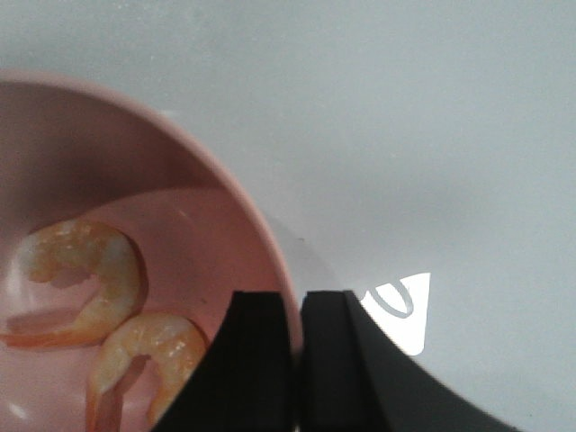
Question: Give the depth of the point at (542, 254) relative to the camera.
Answer: Roughly 16.5 centimetres.

Question: camera to the point at (114, 270) distance pls
Answer: Roughly 15.2 centimetres.

Question: Quick sanity check: the point at (19, 234) more than 9.6 centimetres out from the camera? Write 1 for yes and 0 for no.
Answer: 1

Question: What's the distance from my viewpoint to the point at (571, 222)?
Answer: Roughly 16.3 centimetres.

Question: Distance of the point at (19, 234) relative to the point at (363, 155)?
Answer: Roughly 12.1 centimetres.

Question: what's the real distance the point at (387, 97) to the point at (114, 270)
Answer: Roughly 11.3 centimetres.

